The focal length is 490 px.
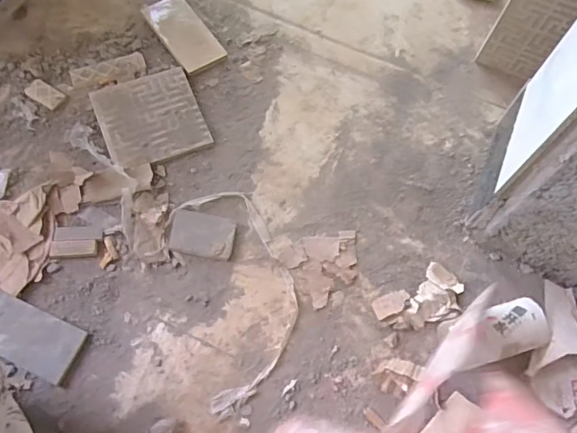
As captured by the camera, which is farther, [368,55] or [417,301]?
[368,55]

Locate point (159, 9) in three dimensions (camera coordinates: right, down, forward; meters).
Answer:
(-0.196, -0.314, 0.736)

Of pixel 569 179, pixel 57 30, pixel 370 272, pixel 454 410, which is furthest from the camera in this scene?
pixel 57 30

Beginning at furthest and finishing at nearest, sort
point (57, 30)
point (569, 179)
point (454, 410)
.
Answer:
point (57, 30), point (454, 410), point (569, 179)

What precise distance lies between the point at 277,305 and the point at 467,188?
1.032 ft

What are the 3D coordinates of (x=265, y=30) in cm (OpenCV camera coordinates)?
(-3.6, -29.1, 76.1)

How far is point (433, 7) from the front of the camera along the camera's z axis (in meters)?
0.794

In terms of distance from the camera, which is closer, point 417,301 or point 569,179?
point 569,179

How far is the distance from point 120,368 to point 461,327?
388 millimetres

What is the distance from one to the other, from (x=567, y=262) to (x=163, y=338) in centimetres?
50.3

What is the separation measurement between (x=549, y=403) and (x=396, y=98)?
452 mm

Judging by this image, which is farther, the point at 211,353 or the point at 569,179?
the point at 211,353

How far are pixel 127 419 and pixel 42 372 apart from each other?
0.367ft

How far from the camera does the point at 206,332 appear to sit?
595 millimetres

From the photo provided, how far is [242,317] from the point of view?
605 millimetres

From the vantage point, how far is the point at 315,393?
57.2 centimetres

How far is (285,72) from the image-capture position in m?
0.735

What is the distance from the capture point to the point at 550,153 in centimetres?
47.9

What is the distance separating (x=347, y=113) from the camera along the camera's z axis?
72.4cm

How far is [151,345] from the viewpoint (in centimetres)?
58.5

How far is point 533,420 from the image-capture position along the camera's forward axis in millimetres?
430

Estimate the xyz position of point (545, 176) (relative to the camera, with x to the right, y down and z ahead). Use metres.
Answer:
(0.263, -0.041, 0.497)

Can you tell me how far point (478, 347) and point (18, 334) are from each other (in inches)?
20.94
